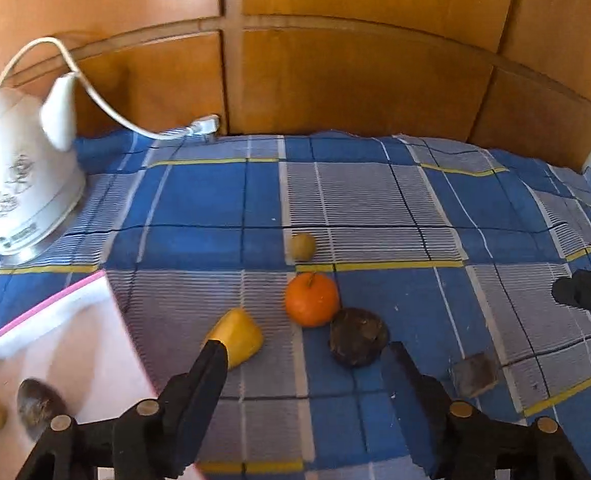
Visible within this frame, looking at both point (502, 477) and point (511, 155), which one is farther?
point (511, 155)

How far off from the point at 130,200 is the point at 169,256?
0.10 m

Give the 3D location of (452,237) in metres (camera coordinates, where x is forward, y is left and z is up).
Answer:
(0.297, -0.162, 0.005)

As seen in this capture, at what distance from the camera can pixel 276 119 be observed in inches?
16.33

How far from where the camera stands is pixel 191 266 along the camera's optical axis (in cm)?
25.3

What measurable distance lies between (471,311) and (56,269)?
15.39 inches

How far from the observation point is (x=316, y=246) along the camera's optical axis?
280mm

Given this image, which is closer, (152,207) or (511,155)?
(152,207)

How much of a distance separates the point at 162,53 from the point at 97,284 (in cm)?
29.2

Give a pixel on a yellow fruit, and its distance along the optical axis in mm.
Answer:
(237, 335), 189 mm

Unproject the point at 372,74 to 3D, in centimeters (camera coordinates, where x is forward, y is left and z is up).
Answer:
(37.2, -10.1, 22.5)

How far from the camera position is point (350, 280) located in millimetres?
257

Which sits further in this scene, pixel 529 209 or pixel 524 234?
pixel 529 209

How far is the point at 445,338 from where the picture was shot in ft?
0.73

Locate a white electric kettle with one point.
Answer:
[12,172]

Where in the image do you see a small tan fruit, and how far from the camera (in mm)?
[302,246], 258 mm

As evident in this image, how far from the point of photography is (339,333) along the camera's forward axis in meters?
0.20

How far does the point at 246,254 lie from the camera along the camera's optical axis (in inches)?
10.51

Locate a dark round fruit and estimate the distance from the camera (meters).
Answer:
[359,337], 0.200 meters

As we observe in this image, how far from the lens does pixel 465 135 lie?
1.468 feet

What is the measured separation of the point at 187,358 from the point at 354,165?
0.922 feet
